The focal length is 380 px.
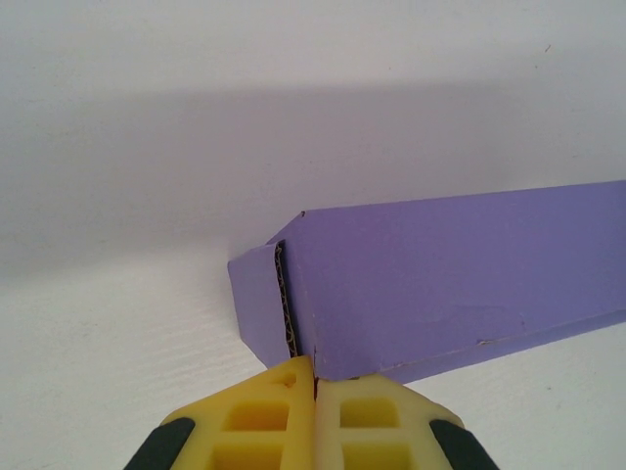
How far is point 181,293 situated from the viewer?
0.177m

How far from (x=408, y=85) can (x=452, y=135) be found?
0.131 ft

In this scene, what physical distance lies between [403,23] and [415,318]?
0.658ft

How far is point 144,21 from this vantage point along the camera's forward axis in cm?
17.9

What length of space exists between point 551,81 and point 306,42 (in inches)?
6.87

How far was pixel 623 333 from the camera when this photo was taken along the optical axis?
265 mm

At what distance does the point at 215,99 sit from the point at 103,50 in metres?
0.053

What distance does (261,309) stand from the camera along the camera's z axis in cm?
12.6

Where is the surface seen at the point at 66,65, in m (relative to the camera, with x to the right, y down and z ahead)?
(-0.108, -0.075, 0.168)

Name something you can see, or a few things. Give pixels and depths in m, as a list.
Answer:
- box [440, 279]: 0.093 m

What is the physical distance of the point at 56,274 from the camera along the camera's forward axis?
0.162 meters

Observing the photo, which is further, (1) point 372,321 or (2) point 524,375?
(2) point 524,375

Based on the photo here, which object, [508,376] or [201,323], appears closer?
[201,323]

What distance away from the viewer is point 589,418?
9.85 inches

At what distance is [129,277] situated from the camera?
0.171 metres

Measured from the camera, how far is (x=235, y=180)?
18.8 centimetres

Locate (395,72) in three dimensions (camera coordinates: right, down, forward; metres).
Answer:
(0.050, -0.093, 0.220)

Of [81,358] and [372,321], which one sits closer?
[372,321]
